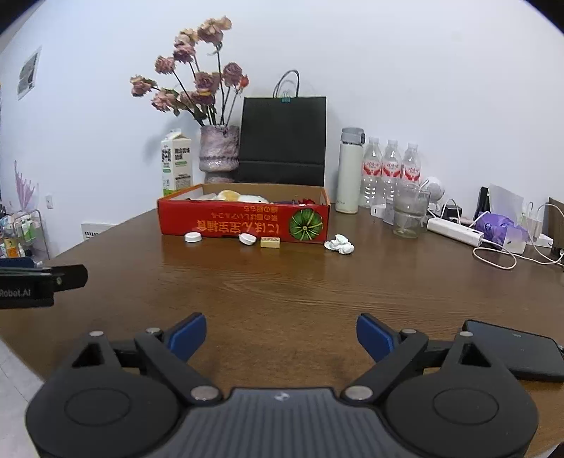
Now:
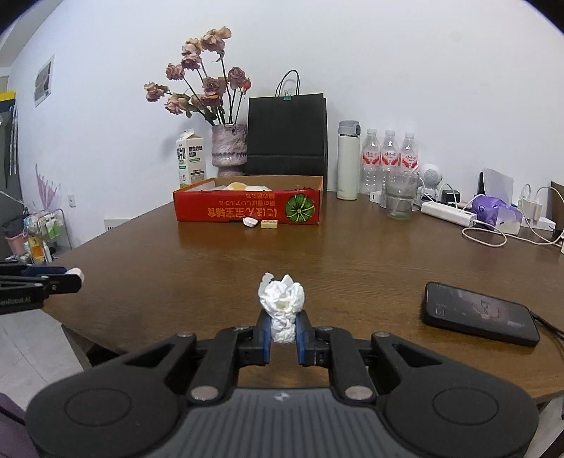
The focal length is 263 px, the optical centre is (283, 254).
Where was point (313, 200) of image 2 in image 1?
[321, 217]
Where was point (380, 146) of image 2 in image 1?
[381, 156]
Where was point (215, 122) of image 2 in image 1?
[205, 122]
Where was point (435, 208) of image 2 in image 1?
[441, 225]
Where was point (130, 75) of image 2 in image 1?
[117, 69]
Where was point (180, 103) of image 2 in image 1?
[168, 99]
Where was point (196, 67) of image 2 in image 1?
[189, 60]
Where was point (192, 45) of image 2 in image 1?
[187, 36]
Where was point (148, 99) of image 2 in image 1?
[134, 93]
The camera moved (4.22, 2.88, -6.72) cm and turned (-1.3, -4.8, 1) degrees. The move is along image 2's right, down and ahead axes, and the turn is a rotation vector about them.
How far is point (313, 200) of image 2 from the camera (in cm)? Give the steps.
In image 1: (321, 217)
Lens distortion: small
With the camera's turn undone = (321, 217) rotated by (1.3, 4.8, -1) degrees = (343, 209)
Disparity in x = 343 - 313 = 30 px
Pixels from centre = 343 - 283 = 60 px
Depth = (focal length * move right - pixels from centre * move ahead) / disparity = (263 * 4.22 - 60 * (-6.72)) / 30 = (1109.86 - (-403.2)) / 30 = 1513.06 / 30 = 50.4 cm
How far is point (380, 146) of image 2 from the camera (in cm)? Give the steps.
In image 1: (381, 156)
Lens distortion: too large to triangulate
Depth by eye: about 77.0 cm
